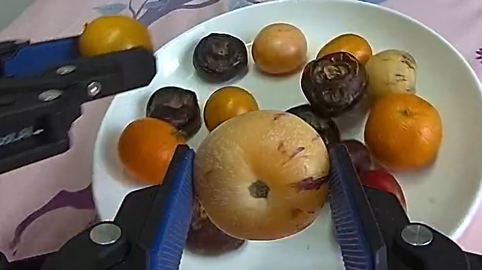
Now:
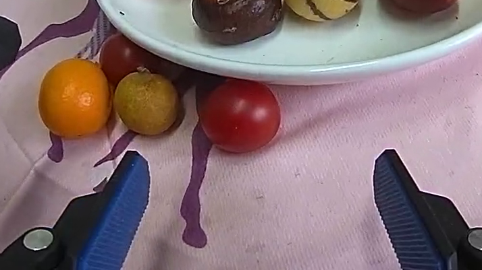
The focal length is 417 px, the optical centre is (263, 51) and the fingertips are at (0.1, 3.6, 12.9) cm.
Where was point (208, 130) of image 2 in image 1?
out of view
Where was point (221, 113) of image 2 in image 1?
out of view
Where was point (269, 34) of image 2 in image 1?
[235, 251]
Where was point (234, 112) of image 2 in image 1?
out of view
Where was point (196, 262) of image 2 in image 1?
out of view
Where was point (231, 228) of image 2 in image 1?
out of view
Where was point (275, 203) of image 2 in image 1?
out of view
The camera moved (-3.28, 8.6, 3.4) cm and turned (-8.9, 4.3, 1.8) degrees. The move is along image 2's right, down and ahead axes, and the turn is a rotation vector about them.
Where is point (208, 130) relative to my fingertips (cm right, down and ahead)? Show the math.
In image 1: out of view, so can't triangulate
Estimated depth ≈ 15.8 cm
Right of the camera = (x − centre x) × depth ÷ focal length = (208 − 263) × 15.8 ÷ 417 = -2.1 cm
Down from the camera = (y − centre y) × depth ÷ focal length = (130 − 51) × 15.8 ÷ 417 = 3.0 cm
From the fingertips = (right, down, depth) − fingertips = (-2.1, 3.0, 15.8) − (0.1, 3.6, 12.9) = (-2.2, -0.6, 2.9) cm
Would closing now pinch that exact spot? no
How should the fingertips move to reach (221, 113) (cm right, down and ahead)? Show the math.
In image 1: out of view, so can't triangulate
Estimated depth ≈ 15.5 cm
Right of the camera = (x − centre x) × depth ÷ focal length = (221 − 263) × 15.5 ÷ 417 = -1.6 cm
Down from the camera = (y − centre y) × depth ÷ focal length = (113 − 51) × 15.5 ÷ 417 = 2.3 cm
From the fingertips = (right, down, depth) − fingertips = (-1.6, 2.3, 15.5) − (0.1, 3.6, 12.9) = (-1.7, -1.3, 2.6) cm
Would closing now pinch that exact spot? no
